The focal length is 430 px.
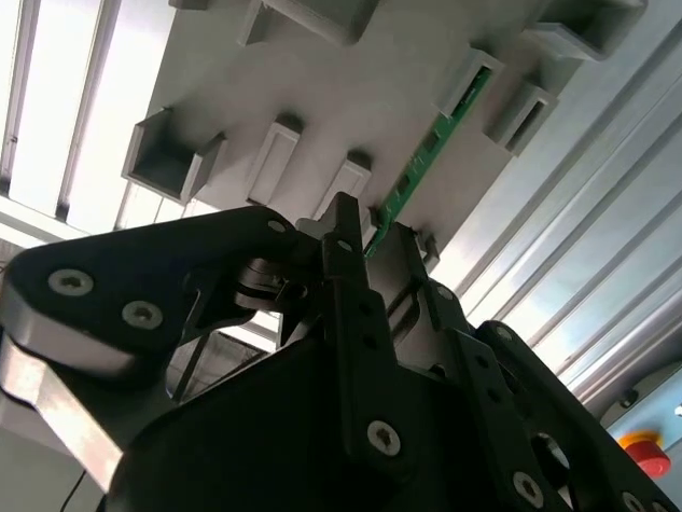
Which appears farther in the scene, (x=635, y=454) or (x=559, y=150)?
(x=635, y=454)

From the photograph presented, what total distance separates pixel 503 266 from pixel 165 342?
0.279 meters

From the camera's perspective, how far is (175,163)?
25.6 centimetres

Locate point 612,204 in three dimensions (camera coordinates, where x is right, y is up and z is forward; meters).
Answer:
(0.180, 0.034, 0.280)

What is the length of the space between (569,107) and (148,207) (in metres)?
0.277

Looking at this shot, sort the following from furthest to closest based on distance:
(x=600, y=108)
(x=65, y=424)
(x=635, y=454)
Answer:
(x=635, y=454)
(x=600, y=108)
(x=65, y=424)

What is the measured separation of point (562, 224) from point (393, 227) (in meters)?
0.186

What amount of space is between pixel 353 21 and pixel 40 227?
0.975 ft

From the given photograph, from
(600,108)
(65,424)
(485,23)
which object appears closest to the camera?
(65,424)

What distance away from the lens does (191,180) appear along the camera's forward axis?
0.759 feet

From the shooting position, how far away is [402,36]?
8.96 inches

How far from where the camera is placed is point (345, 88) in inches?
9.51

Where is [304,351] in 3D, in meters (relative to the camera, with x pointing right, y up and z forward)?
(-0.007, -0.019, 0.084)

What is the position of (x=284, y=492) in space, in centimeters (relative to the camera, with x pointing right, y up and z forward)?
(-0.8, -3.2, 5.8)

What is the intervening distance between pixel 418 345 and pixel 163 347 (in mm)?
67

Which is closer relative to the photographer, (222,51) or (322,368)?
(322,368)

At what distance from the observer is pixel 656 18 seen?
0.227 meters

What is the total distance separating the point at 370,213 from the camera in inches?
10.83

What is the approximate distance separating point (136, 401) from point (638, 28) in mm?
292

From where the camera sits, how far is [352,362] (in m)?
0.076

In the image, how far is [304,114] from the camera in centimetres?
24.9

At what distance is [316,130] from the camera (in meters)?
0.254

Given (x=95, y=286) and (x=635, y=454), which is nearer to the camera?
(x=95, y=286)
